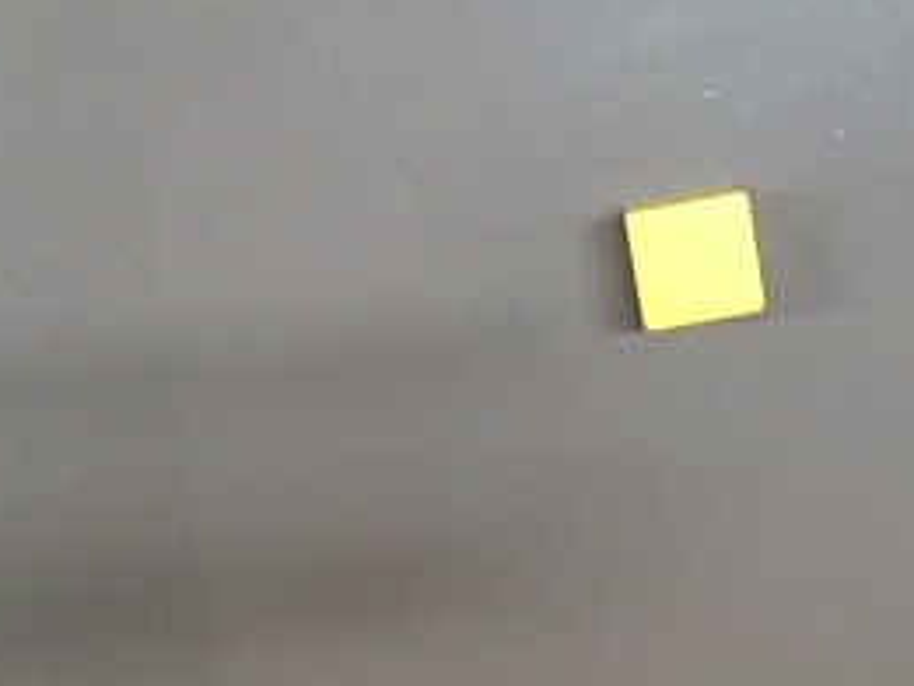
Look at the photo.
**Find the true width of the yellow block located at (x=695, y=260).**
49 millimeters

